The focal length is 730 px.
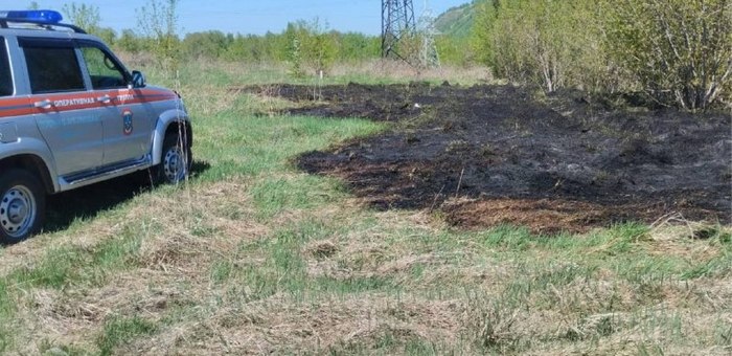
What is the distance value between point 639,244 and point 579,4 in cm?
1469

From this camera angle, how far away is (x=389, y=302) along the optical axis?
4.55m

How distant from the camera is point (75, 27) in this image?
8039 millimetres

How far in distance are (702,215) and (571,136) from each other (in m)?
5.82

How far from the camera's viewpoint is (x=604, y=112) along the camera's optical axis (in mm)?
14922

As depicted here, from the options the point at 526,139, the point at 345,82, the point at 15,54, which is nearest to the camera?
the point at 15,54

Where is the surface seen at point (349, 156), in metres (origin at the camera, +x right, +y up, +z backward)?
(-0.25, 0.33, -11.20)

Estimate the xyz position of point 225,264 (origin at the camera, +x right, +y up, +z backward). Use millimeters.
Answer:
(-1129, -693, -5836)

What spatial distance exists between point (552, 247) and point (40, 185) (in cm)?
484

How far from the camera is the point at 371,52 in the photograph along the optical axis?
227 ft

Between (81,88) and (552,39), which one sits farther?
(552,39)

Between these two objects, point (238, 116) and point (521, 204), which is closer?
point (521, 204)

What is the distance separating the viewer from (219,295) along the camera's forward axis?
4953 millimetres

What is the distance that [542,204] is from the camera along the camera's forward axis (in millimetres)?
7469

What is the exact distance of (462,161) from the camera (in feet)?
32.2

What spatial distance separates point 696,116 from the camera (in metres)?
13.5

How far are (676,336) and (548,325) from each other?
2.28ft

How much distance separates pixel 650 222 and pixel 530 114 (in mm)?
8933

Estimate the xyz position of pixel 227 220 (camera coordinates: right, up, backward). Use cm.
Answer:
(-136, -42, -714)

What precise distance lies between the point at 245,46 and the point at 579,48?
195ft

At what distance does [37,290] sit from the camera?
5.18 meters

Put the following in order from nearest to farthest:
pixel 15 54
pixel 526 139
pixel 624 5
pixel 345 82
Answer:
1. pixel 15 54
2. pixel 526 139
3. pixel 624 5
4. pixel 345 82

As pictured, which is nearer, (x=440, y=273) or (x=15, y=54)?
(x=440, y=273)
